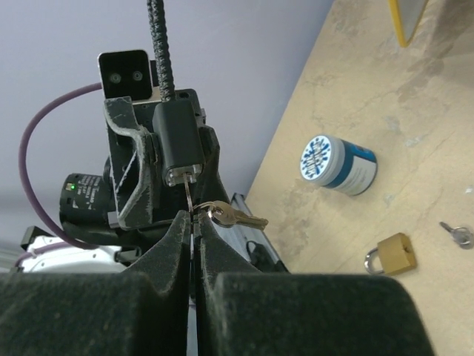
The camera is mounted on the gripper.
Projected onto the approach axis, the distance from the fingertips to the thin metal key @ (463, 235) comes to 5.9 centimetres.
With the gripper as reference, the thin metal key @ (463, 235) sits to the right.
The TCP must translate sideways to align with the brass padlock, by 20.8 centimetres right.
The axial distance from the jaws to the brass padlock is 7.1 centimetres.
